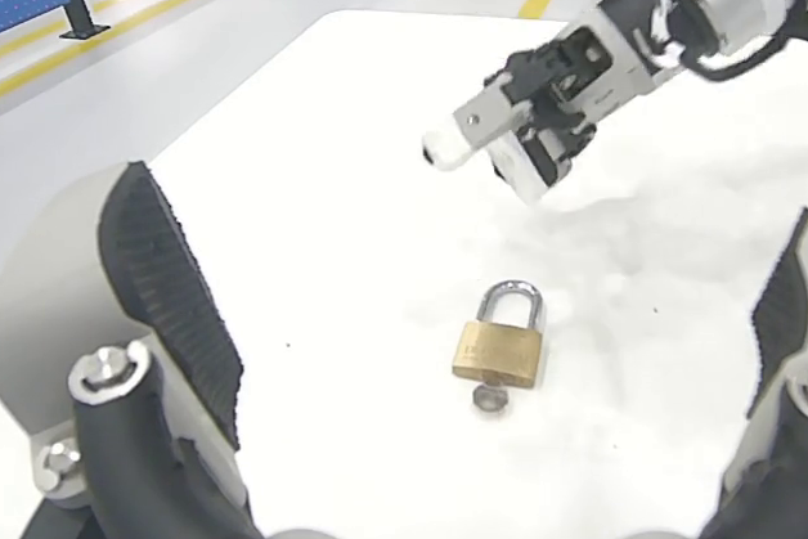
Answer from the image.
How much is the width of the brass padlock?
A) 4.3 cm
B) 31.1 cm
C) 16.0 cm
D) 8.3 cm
A)
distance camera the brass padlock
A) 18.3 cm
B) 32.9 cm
B)
